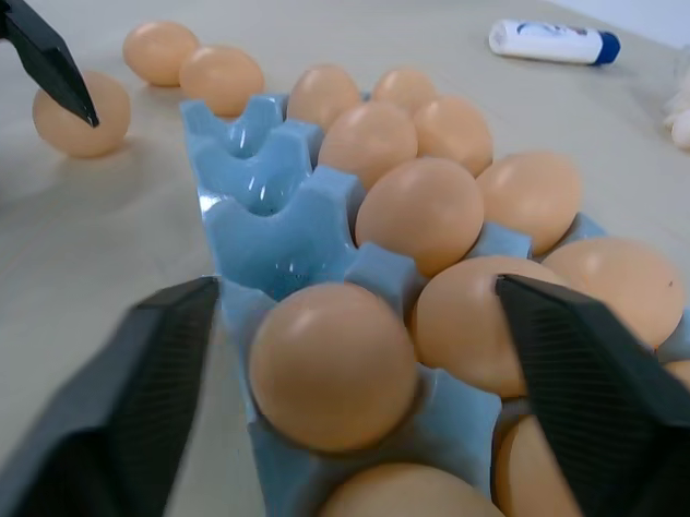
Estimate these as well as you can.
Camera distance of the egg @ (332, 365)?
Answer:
The distance between the lens and the egg @ (332, 365) is 10.2 cm.
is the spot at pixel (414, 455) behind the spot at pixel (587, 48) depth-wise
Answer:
no
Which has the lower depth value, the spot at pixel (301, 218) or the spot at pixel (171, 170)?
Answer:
When the spot at pixel (301, 218) and the spot at pixel (171, 170) are compared by distance to the camera, the closer is the spot at pixel (301, 218).
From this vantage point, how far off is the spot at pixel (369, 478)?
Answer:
Looking through the camera, the spot at pixel (369, 478) is about 9.2 cm away.
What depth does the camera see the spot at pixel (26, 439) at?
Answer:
As far as I can tell, the spot at pixel (26, 439) is 5.4 cm from the camera.
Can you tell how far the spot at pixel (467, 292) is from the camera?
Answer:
As far as I can tell, the spot at pixel (467, 292) is 12.2 cm from the camera.
